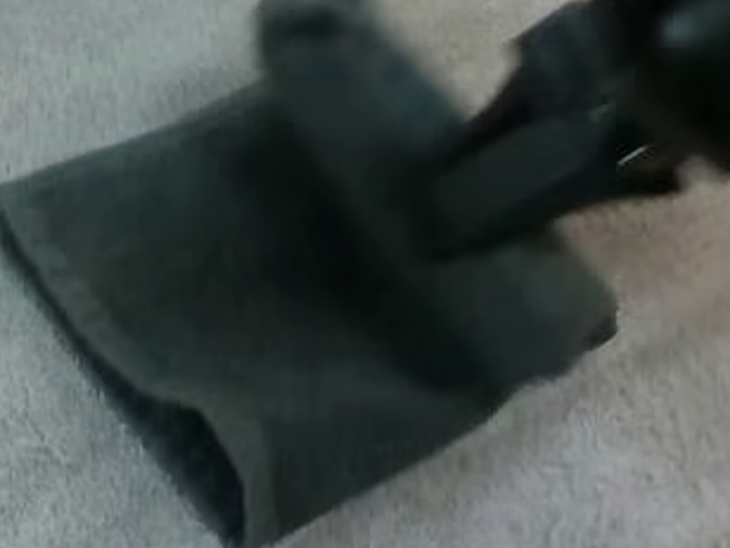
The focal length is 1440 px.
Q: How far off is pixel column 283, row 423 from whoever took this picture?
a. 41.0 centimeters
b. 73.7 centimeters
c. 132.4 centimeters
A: a. 41.0 centimeters
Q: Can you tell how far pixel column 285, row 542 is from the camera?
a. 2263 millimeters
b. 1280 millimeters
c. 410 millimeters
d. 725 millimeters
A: c. 410 millimeters
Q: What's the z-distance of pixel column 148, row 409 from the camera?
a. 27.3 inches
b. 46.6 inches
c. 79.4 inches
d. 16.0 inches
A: d. 16.0 inches
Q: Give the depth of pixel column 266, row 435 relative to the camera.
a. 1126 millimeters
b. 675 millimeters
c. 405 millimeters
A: c. 405 millimeters
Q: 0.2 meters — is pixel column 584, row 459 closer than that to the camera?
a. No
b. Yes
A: a. No
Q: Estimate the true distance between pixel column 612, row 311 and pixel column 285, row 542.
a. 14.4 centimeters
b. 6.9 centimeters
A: a. 14.4 centimeters
